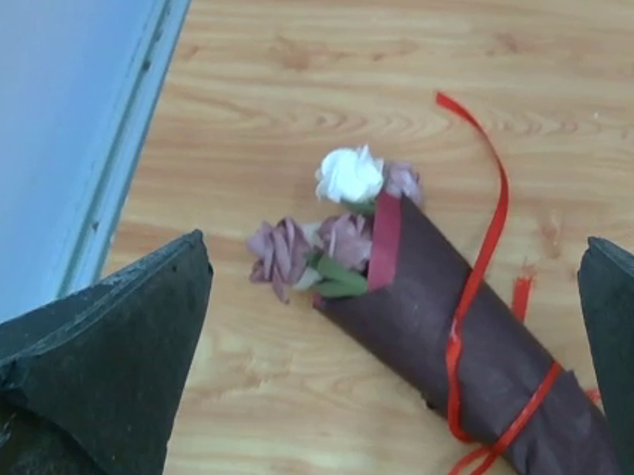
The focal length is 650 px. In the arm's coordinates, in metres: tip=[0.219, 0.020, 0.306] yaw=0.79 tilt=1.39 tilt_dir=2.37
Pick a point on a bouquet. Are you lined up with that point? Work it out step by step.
Bouquet: pixel (404, 294)
Where the gripper would land if it went straight down: (408, 422)
Offset right in the image ~ -0.003 m
Offset up in the image ~ 0.066 m
Image right, in the arm's axes = (cos(yaw), sin(yaw)) = (cos(0.79), sin(0.79)) = (0.704, 0.710)
Image up, in the arm's axes = (-sin(yaw), cos(yaw)) = (-0.710, 0.704)
Move = offset right * image right + offset up * image up = -0.003 * (0.704, 0.710) + 0.066 * (-0.710, 0.704) = (-0.049, 0.044) m
Target = tip + move = (0.219, 0.020) + (-0.049, 0.044) = (0.170, 0.064) m
Distance to move = sqrt((-0.049)**2 + 0.044**2) = 0.066 m
Lined up (within 0.02 m)? 0.066 >= 0.02, so no
